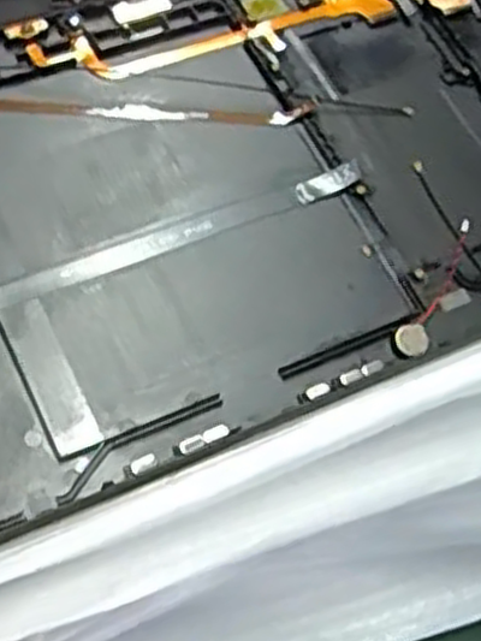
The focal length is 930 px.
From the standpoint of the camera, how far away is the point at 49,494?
233 mm

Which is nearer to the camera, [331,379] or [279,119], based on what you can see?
[331,379]

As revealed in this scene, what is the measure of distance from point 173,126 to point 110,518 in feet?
0.409

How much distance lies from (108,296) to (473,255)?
4.30 inches

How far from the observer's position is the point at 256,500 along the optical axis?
24.1 cm

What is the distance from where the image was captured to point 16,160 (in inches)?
10.93

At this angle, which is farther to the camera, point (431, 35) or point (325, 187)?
point (431, 35)

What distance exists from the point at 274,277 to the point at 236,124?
0.181ft

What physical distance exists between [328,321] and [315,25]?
0.109 metres

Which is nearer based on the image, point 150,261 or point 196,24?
point 150,261

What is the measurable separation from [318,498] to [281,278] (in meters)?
0.065

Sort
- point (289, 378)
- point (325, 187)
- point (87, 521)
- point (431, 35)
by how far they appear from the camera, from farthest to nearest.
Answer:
point (431, 35)
point (325, 187)
point (289, 378)
point (87, 521)

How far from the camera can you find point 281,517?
242 millimetres

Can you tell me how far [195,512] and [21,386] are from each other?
0.057 metres

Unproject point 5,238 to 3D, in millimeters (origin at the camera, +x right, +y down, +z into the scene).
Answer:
(-67, -23, 264)

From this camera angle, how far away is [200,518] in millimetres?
236

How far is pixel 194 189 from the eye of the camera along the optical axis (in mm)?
280

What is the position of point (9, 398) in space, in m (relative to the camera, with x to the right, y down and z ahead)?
(-0.061, 0.021, 0.242)

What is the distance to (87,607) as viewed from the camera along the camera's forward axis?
22.3 cm

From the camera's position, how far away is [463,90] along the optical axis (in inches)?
12.35

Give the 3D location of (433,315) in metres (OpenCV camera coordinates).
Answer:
(0.055, -0.001, 0.272)

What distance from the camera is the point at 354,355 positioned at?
0.861 feet

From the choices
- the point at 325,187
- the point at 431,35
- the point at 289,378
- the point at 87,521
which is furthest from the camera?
the point at 431,35
